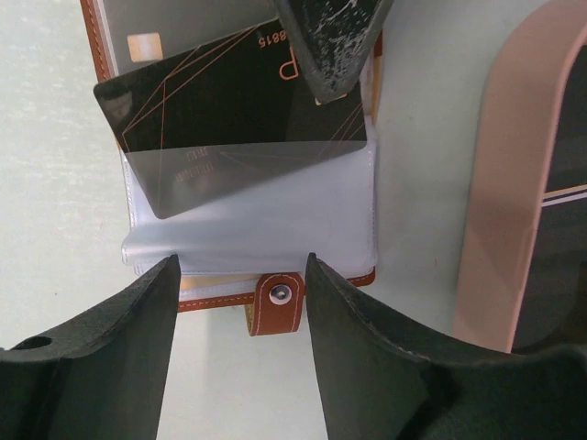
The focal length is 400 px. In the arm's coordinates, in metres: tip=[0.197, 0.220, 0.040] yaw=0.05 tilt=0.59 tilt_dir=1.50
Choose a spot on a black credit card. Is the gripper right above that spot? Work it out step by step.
Black credit card: pixel (221, 124)
Where the gripper would land: (240, 258)
Offset right in the image ≈ -0.006 m
Offset up in the image ≈ 0.051 m
Image right, in the arm's axes = (cos(yaw), sin(yaw)) = (cos(0.05), sin(0.05)) = (0.999, 0.050)
Image up, in the arm's axes = (-sin(yaw), cos(yaw)) = (-0.050, 0.999)
Move = offset right × image right + offset up × image up = -0.006 × (0.999, 0.050) + 0.051 × (-0.050, 0.999) = (-0.009, 0.051) m
New position = tip + move = (0.197, 0.220) + (-0.009, 0.051) = (0.188, 0.271) m
Distance to move = √((-0.009)² + 0.051²) = 0.052 m
Lined up (within 0.02 m)? 0.052 ≥ 0.02, so no
